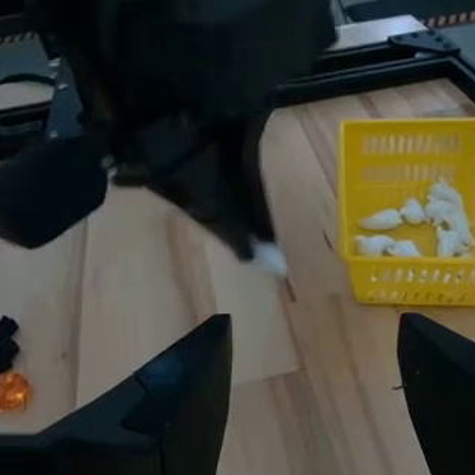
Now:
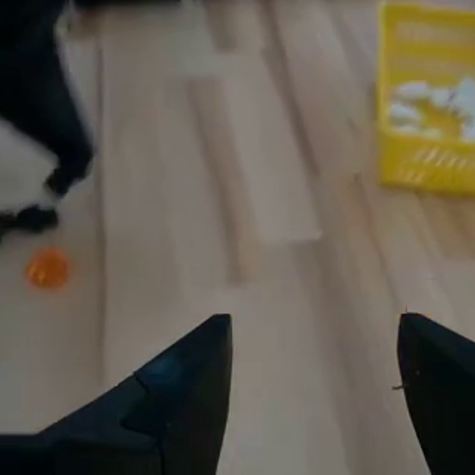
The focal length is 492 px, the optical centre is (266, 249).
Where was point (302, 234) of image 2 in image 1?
[276, 367]
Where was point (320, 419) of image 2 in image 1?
out of view
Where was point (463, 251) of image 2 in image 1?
hidden
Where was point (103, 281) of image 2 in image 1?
hidden
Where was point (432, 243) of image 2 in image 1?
hidden
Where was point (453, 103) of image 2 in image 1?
[428, 209]
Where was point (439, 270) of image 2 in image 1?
hidden
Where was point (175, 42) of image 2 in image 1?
hidden
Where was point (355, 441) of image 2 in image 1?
out of view
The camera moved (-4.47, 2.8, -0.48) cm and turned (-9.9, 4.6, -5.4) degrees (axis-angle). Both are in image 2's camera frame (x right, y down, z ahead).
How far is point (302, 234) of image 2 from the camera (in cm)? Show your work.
Match in image 1: (276, 367)
Lens distortion: small
With the camera's turn undone = (276, 367) rotated by (9.9, -4.6, 5.4) degrees = (230, 279)
Shift in x = 230 - 302 = -72 px
Pixels from centre = 230 - 266 = -36 px
Depth = (focal length × move right - pixels from centre × move ahead) / shift = (492 × (-4.47) - (-36) × (-0.48)) / (-72) = (-2199.24 - 17.28) / (-72) = -2216.52 / (-72) = 30.8 cm
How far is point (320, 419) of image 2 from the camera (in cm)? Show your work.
Match in image 1: out of view, so can't triangulate
Estimated depth ≈ 24.3 cm
